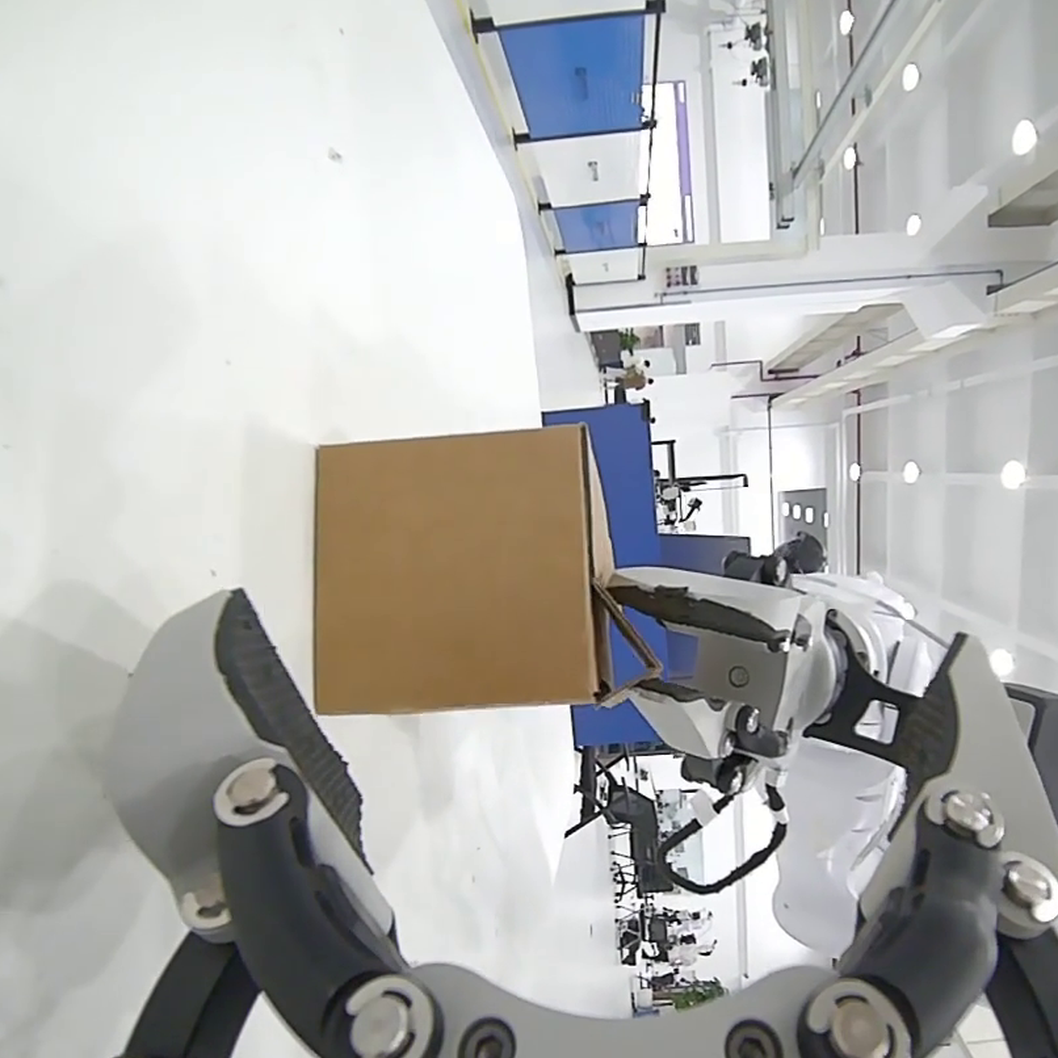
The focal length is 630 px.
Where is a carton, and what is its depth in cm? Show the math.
Pixel: (453, 575)
Endpoints: (452, 436), (468, 709)
Size in the image = sqrt((468 - 452)^2 + (709 - 436)^2) = 273 px
Real size: about 8.1 cm
Distance = focal length * real size / size in the image = 630 * 8.1 / 273 = 18.7 cm
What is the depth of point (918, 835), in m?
0.082
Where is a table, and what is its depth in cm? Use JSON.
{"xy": [0, 302], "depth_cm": 8.8}
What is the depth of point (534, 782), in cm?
48.1
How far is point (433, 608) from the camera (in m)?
0.181
